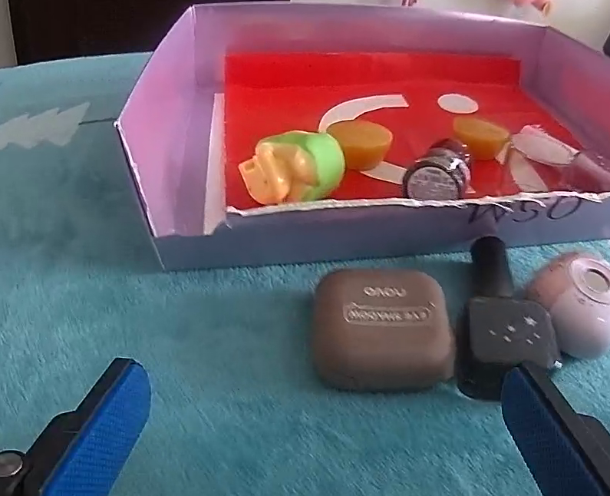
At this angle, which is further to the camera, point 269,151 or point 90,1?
point 90,1

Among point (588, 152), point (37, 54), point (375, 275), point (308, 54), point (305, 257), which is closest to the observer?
point (375, 275)

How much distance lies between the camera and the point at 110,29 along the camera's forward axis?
1.003m

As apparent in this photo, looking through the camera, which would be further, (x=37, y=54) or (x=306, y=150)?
(x=37, y=54)

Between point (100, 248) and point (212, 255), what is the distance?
6.1cm

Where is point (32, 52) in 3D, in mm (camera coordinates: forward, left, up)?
(1090, 771, 539)

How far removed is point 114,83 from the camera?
0.367 metres

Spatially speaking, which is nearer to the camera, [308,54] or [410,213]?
[410,213]

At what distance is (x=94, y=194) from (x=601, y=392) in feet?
0.839

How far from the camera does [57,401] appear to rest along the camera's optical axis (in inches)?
5.57

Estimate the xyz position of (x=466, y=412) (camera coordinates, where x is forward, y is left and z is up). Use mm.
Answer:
(146, -54, -56)

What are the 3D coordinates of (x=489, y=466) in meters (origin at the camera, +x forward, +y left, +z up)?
(0.130, -0.057, -0.069)

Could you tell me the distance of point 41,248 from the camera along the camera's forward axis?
7.97 inches

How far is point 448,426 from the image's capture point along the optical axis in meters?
0.142

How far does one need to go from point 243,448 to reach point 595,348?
0.130 m

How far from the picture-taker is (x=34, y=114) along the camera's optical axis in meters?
0.322

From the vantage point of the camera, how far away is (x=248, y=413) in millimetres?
145

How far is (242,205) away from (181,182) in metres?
0.042

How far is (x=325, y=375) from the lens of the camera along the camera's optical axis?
14.7 cm

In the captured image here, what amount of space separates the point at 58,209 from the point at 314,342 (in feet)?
0.530

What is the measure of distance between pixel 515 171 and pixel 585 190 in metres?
0.046

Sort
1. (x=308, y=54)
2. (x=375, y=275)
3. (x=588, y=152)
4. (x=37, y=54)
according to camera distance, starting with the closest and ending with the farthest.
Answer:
1. (x=375, y=275)
2. (x=588, y=152)
3. (x=308, y=54)
4. (x=37, y=54)

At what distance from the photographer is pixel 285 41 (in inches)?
13.26
